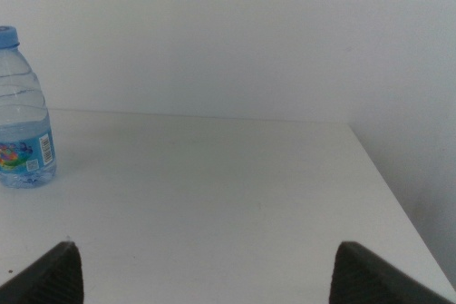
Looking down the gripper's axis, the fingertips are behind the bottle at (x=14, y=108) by 29 centimeters.
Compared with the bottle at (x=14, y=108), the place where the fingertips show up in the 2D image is lower.
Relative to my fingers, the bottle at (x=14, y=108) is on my left.
